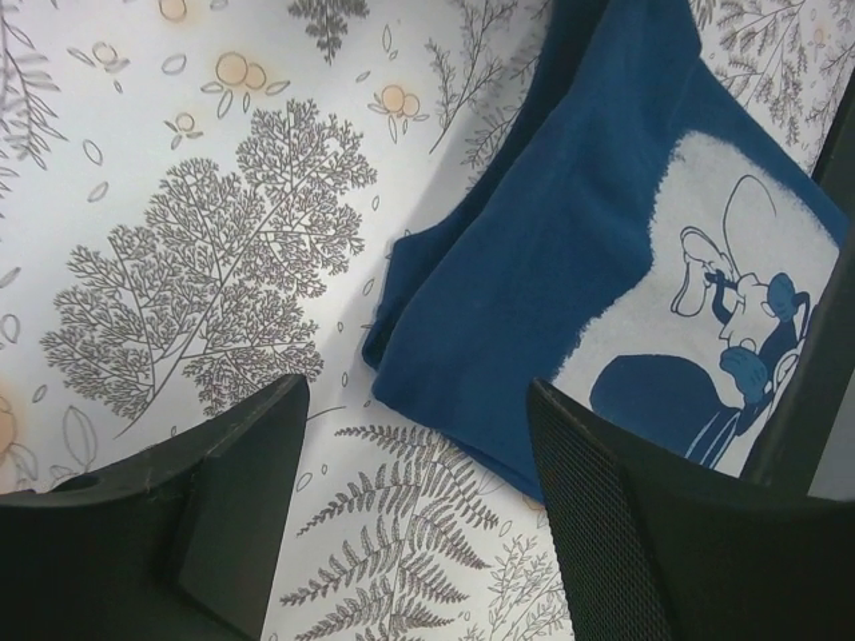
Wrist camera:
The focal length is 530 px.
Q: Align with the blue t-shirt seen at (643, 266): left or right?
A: Right
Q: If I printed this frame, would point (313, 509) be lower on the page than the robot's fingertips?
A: Yes
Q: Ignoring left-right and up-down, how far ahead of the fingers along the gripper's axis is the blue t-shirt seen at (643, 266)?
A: Approximately 0.083 m
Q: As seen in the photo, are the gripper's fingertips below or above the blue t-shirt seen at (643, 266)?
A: Below
